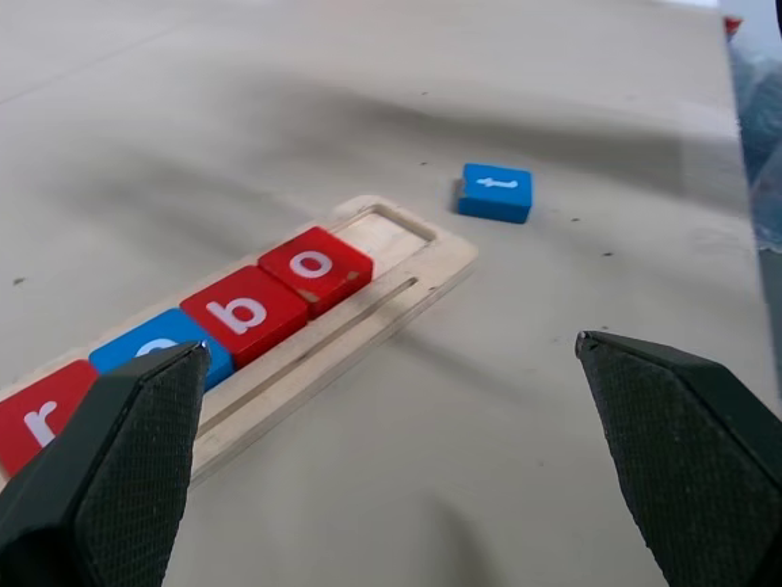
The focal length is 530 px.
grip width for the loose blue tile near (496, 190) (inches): 1.3
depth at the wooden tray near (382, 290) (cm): 19.5
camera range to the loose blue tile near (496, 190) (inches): 9.3
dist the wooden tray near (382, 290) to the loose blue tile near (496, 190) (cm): 8.2
